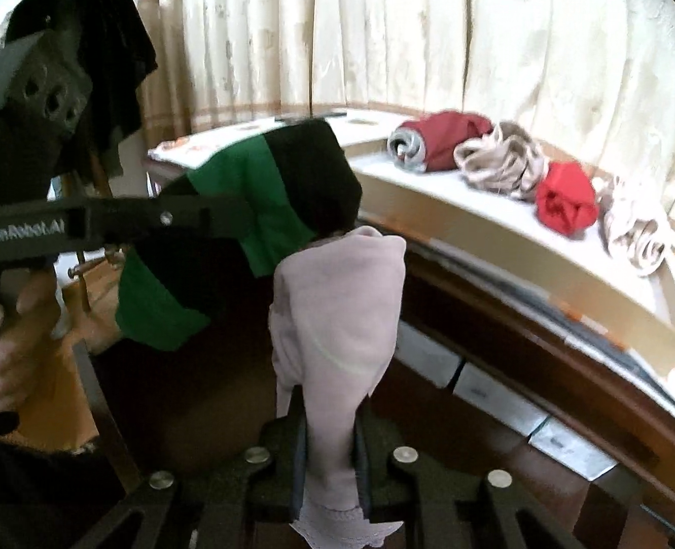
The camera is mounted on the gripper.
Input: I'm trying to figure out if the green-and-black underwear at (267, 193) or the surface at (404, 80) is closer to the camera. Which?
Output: green-and-black underwear at (267, 193)
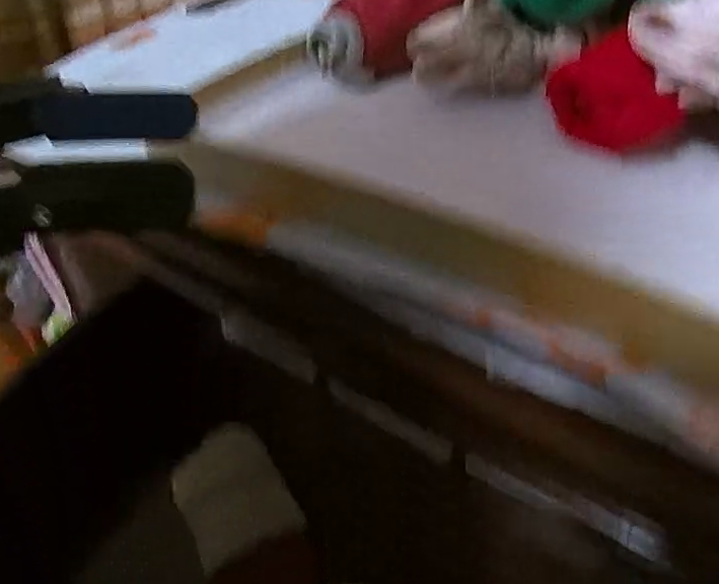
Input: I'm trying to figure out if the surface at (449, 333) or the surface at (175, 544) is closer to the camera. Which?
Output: surface at (449, 333)
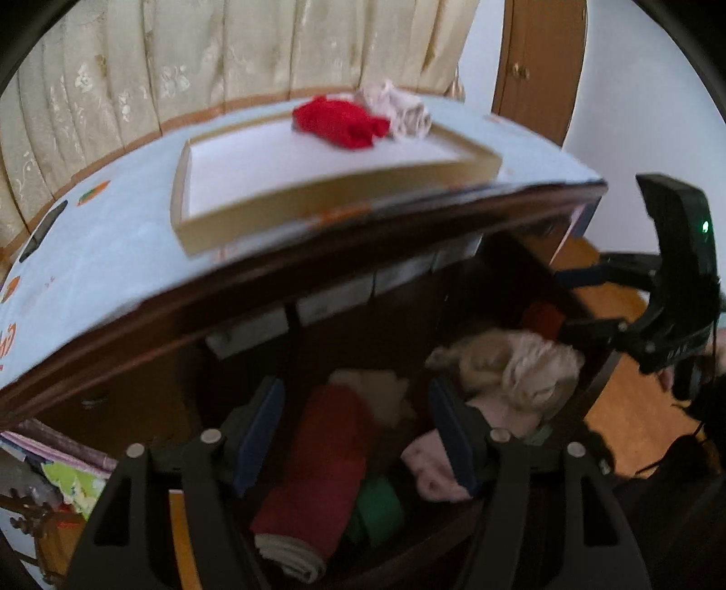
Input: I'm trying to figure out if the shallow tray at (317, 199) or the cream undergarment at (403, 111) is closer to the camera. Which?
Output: shallow tray
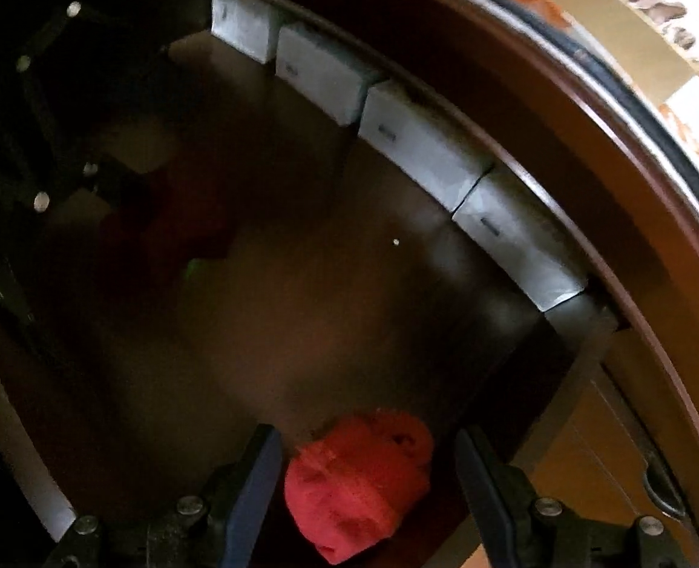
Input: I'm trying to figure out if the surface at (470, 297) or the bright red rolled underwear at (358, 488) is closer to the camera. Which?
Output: bright red rolled underwear at (358, 488)
